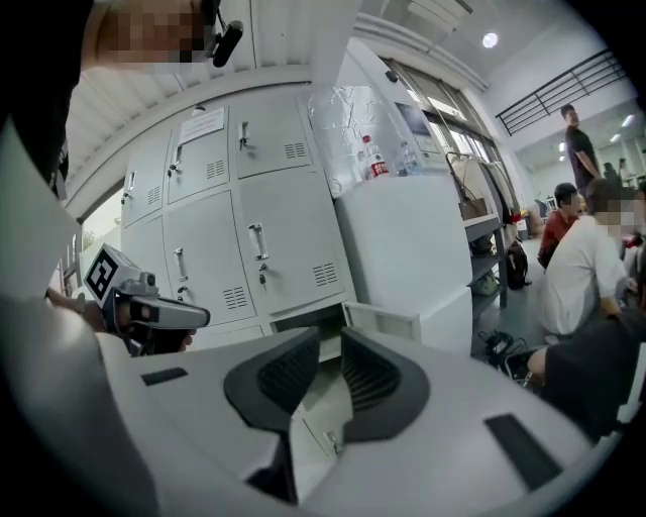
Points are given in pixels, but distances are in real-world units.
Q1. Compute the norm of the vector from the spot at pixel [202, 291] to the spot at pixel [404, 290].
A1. about 66.4 cm

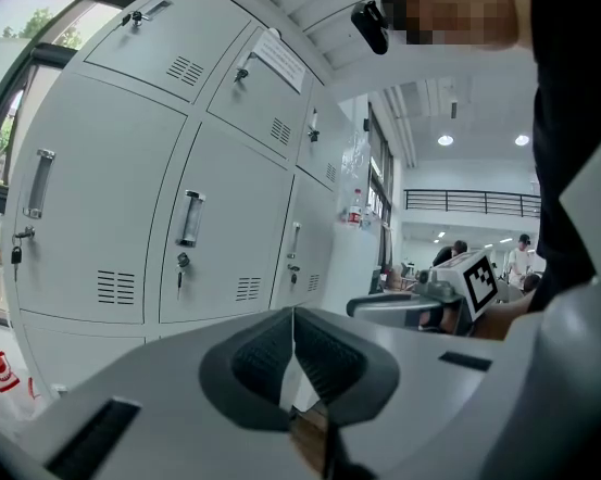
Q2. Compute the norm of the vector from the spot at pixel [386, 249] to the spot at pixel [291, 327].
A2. about 260.9 cm

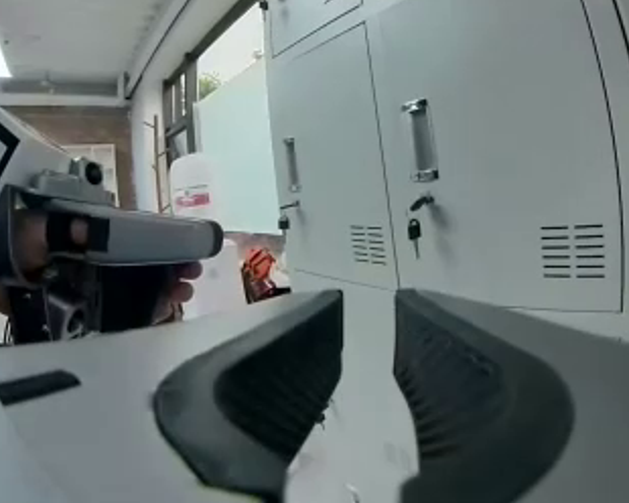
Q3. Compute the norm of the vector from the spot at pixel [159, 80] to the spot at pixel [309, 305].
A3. about 411.3 cm

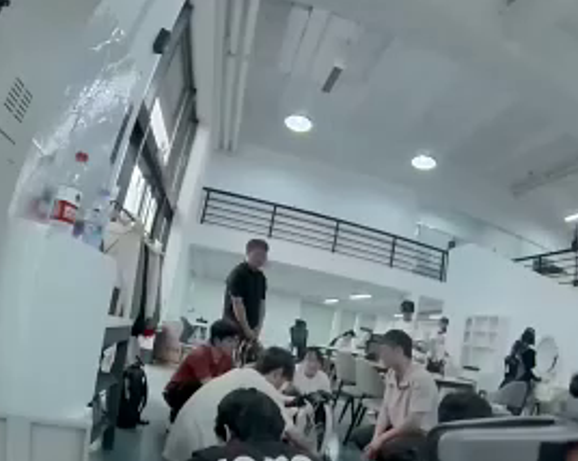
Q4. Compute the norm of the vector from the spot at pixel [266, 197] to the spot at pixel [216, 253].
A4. about 154.0 cm

